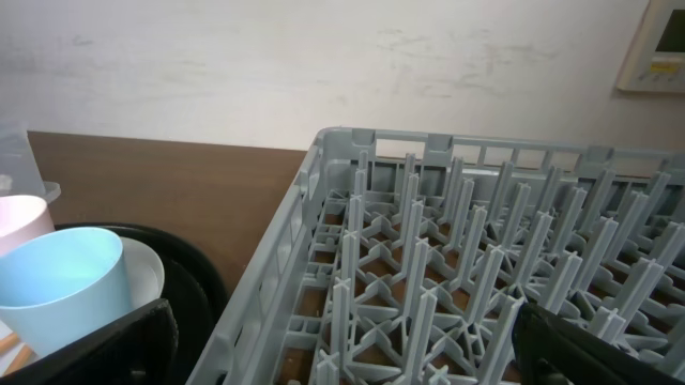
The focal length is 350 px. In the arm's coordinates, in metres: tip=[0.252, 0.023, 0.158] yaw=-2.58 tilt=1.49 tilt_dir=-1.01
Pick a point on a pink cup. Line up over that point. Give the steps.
Pink cup: at (25, 214)
Going straight down, the gripper lands: below the image
Offset right in the image ≈ -0.254 m
Offset up in the image ≈ 0.167 m
Image right, in the arm's axes = (cos(yaw), sin(yaw)) = (cos(-2.58), sin(-2.58)) = (-0.846, -0.533)
Image up, in the arm's axes = (-sin(yaw), cos(yaw)) = (0.533, -0.846)
Move = offset right × image right + offset up × image up = -0.254 × (-0.846, -0.533) + 0.167 × (0.533, -0.846) = (0.304, -0.006) m
Target = tip + move = (0.252, 0.023) + (0.304, -0.006) = (0.556, 0.017) m
Length of the move = √(0.304² + (-0.006)²) = 0.304 m
Lined up to begin with (within 0.02 m)? 0.304 ≥ 0.02, so no
